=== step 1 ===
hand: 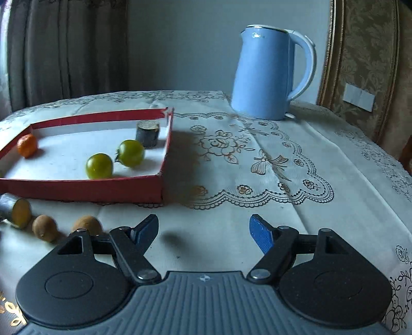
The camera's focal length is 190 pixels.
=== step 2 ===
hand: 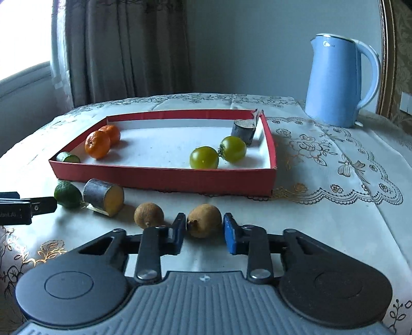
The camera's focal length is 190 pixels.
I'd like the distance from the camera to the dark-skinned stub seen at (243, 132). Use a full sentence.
The z-distance from the camera to the dark-skinned stub seen at (243, 132) is 10.4 in.

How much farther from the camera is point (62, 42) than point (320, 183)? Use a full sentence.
The difference in camera distance, point (62, 42) minus point (320, 183), is 13.1 in.

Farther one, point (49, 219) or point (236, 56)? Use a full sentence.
Measured from the camera, the farther of point (49, 219) and point (236, 56) is point (236, 56).

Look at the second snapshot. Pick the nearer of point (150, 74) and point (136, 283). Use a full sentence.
Of point (136, 283) and point (150, 74), the one nearer the lens is point (136, 283).

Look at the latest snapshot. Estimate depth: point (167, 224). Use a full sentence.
Measured from the camera, point (167, 224) is 6.7 in away.

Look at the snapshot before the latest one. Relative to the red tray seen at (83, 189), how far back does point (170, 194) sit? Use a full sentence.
How much farther point (170, 194) is than the red tray seen at (83, 189) from the camera: 1.6 in.

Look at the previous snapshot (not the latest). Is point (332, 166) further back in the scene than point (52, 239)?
yes

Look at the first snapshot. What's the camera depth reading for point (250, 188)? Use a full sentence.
The camera sees point (250, 188) at a depth of 8.6 in.

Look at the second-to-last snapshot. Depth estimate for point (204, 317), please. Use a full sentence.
The estimated depth of point (204, 317) from the camera is 1.5 in.

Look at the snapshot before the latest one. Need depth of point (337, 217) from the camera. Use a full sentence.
From the lens, point (337, 217) is about 7.2 in away.

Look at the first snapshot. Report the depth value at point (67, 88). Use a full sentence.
The distance between the lens and point (67, 88) is 29.1 in.

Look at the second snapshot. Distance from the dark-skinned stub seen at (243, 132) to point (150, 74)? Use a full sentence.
The actual distance between point (150, 74) and the dark-skinned stub seen at (243, 132) is close to 38.2 in.

